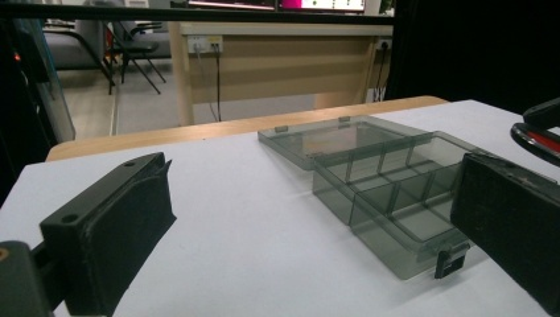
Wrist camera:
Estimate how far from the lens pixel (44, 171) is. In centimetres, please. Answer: 32.6cm.
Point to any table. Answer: (264, 66)
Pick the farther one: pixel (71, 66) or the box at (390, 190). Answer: Pixel (71, 66).
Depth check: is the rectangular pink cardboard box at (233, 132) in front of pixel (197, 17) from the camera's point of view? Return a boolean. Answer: I'd need a view that shows the rectangular pink cardboard box, and this one doesn't.
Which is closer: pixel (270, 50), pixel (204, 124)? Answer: Pixel (204, 124).
